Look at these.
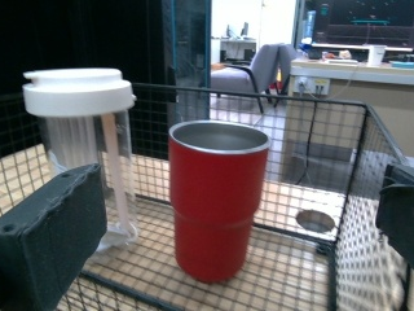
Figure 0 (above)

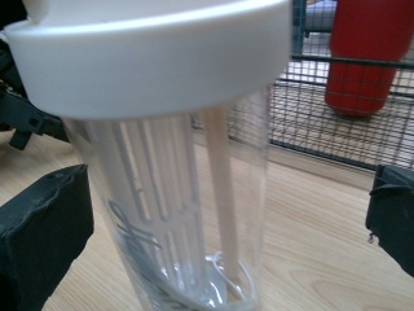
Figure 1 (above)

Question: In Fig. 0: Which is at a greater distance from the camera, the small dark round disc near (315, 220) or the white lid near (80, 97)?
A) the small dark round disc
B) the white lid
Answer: A) the small dark round disc

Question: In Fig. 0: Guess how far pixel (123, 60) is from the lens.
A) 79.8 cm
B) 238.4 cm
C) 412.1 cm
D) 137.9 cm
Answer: D) 137.9 cm

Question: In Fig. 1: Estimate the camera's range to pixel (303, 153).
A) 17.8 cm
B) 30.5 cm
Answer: B) 30.5 cm

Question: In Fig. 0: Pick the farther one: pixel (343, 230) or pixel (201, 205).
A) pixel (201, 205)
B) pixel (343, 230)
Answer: B) pixel (343, 230)

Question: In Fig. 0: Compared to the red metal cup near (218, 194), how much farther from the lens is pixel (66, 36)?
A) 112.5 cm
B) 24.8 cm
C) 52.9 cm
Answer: A) 112.5 cm

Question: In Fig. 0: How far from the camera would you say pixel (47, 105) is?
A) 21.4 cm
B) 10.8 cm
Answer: A) 21.4 cm

